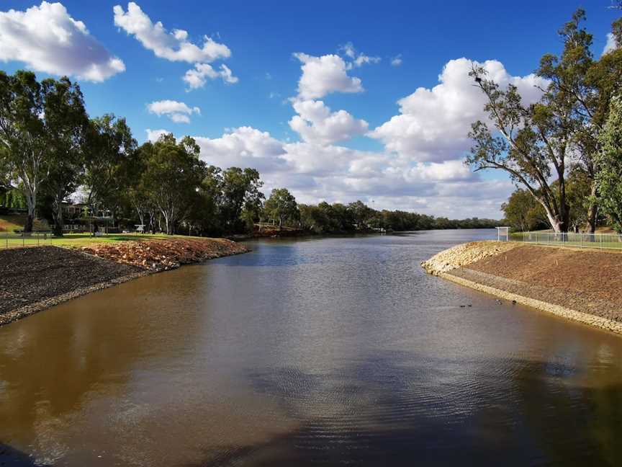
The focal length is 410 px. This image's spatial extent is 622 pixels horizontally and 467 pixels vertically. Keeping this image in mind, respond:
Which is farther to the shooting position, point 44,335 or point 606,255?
point 606,255

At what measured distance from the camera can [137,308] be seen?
20.6 m

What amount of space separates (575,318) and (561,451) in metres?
12.7

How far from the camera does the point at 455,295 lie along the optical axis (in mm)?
24766

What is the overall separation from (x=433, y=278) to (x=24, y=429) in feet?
95.7

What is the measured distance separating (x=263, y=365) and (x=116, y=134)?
2037 inches

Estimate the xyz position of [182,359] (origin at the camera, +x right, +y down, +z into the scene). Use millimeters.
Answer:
(-4045, 3955, 12797)

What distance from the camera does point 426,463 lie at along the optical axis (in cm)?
706

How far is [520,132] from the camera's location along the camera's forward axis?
36.8 metres

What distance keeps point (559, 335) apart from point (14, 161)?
48.8m

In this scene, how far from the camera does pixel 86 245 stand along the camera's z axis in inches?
1403

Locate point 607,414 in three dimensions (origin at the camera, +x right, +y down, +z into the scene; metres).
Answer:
(6.46, 3.95, 8.87)

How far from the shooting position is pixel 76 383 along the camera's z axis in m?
10.7

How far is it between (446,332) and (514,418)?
7.58 m

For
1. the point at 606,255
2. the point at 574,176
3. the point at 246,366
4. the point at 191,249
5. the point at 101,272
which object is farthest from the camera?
the point at 191,249

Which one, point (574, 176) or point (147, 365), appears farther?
point (574, 176)

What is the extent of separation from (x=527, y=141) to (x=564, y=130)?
3435 mm

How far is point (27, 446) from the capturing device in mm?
7551

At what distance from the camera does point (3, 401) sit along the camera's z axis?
947 centimetres

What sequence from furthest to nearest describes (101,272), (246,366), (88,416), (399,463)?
(101,272) → (246,366) → (88,416) → (399,463)

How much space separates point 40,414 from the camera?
886 centimetres

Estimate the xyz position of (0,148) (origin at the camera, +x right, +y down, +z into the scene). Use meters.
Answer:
(-31.35, -8.54, 41.03)

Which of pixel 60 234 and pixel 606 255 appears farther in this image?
pixel 60 234
